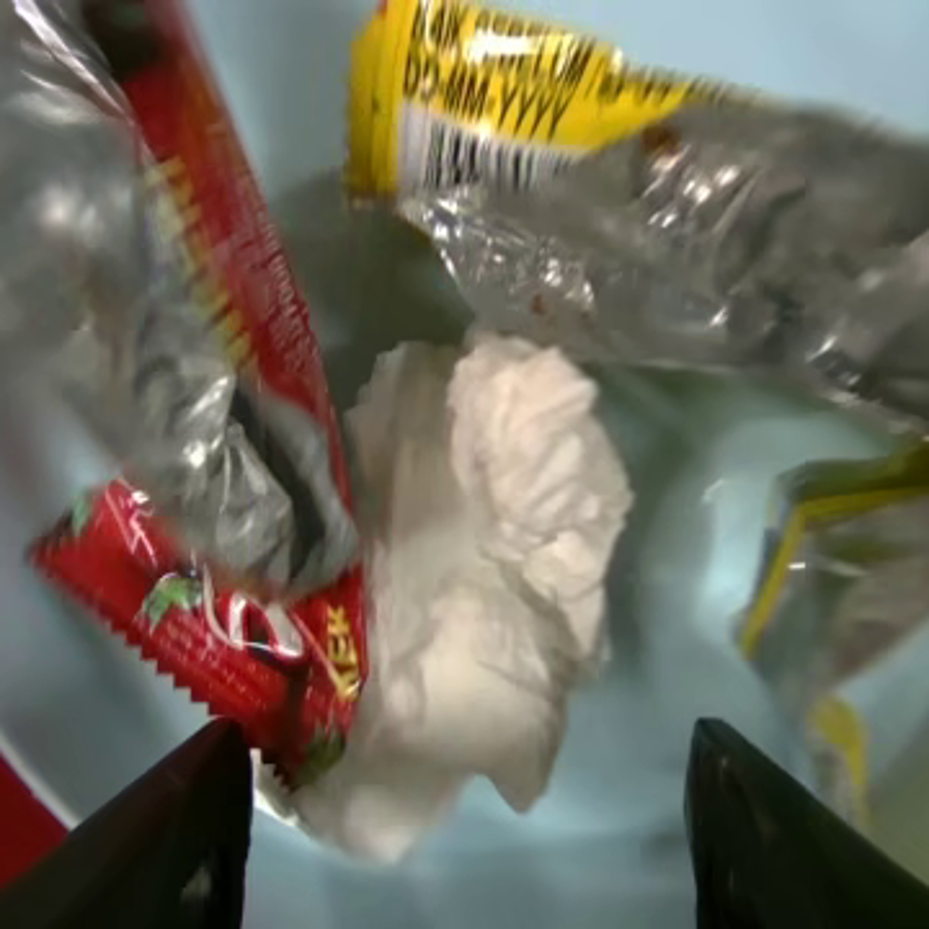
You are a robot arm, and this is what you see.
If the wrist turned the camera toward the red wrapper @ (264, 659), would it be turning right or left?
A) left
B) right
A)
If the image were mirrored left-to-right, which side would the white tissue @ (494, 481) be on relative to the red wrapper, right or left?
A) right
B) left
B)
